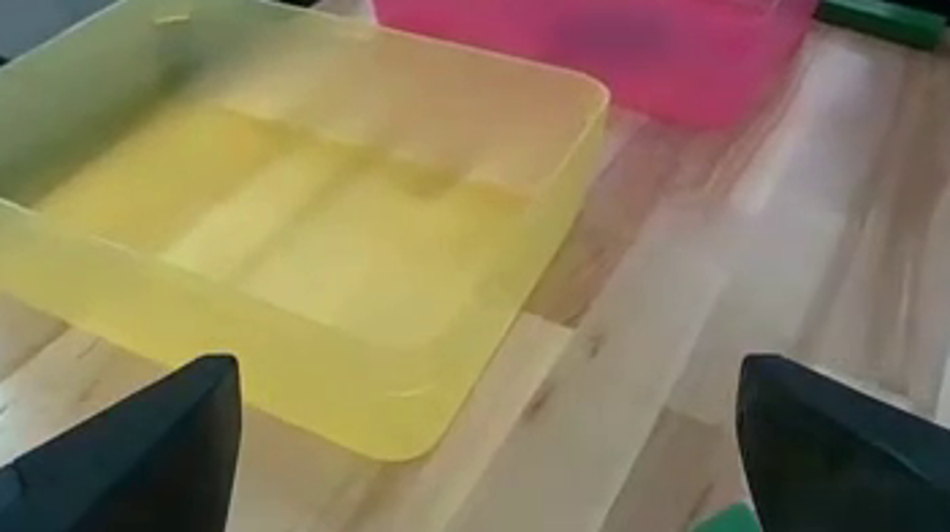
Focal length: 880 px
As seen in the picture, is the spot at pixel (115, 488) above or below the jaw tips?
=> below
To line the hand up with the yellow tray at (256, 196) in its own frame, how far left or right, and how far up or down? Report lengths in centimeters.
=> 9.0 cm to the left / 6.8 cm down
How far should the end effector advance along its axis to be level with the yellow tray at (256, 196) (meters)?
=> 0.314 m
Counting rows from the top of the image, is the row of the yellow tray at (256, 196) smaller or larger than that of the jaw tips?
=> smaller
